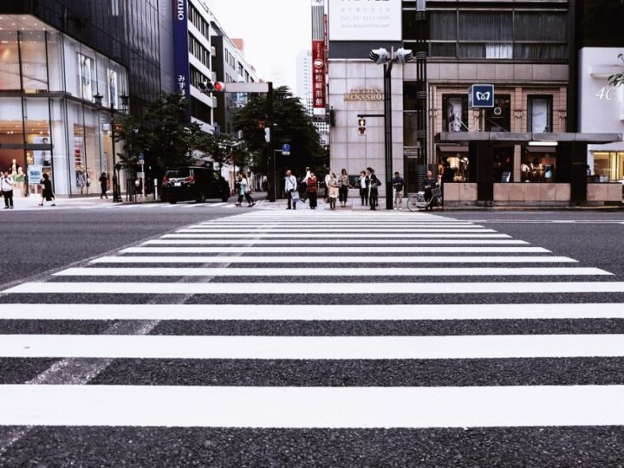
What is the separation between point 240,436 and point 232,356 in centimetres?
129

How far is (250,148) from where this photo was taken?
40.3 meters

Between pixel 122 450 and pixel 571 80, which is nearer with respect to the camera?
pixel 122 450

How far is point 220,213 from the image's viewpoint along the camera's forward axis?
66.6ft

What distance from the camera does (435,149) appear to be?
1423 inches

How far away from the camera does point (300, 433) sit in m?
2.78

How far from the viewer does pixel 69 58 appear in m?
37.3

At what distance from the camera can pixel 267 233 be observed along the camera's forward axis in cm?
1243

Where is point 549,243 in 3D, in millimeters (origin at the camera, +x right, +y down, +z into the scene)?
(4210, 162, 10492)

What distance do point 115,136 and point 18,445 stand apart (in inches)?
1470

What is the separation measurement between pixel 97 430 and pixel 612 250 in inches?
350

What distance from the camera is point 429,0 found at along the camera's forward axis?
36.1m

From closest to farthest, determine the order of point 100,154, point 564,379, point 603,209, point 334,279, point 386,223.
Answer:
point 564,379
point 334,279
point 386,223
point 603,209
point 100,154

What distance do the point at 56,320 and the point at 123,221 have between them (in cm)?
1162

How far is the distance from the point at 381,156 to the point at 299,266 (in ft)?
97.4

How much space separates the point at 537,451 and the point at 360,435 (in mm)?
783

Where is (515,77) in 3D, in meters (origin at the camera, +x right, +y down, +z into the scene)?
(12.52, -9.64, 36.41)

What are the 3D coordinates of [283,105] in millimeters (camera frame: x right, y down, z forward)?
(-1924, -8789, 40344)

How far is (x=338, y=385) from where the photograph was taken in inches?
136

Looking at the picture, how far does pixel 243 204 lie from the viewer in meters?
32.4

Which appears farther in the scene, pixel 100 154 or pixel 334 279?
pixel 100 154

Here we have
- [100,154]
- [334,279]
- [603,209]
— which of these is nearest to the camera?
[334,279]

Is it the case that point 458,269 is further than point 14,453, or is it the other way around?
point 458,269
